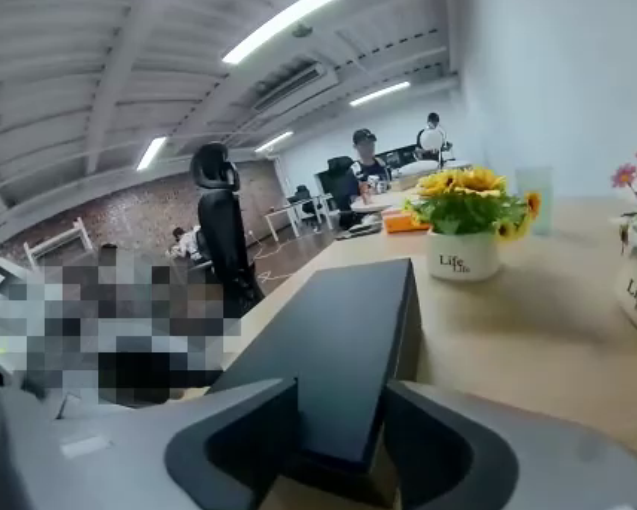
1. Identify the one closer to the camera: point 340,171 or point 524,399. Answer in a sentence.
Looking at point 340,171 and point 524,399, the camera sits closer to point 524,399.
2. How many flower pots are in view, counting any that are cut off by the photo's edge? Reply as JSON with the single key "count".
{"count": 2}
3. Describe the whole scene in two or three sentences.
A gripper holds a dark, box-shaped object beside a table with potted flowers and an orange item on it. Behind it is a large room with desks, black office chairs, a brick wall and bright ceiling lights. A person in a dark cap is near the desks, and part of the left side of the photo is pixelated.
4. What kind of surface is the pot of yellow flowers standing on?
A light wood-coloured tabletop
5. Tell me the distance between the camera and the box at 347,341. Answer in a sentence.
The box at 347,341 lies at roughly 12.5 cm from the camera.
6. how far is it point 359,320 to the box at 347,341
Answer in a sentence.
The box at 347,341 lies at a distance from point 359,320 of about 1.7 cm.
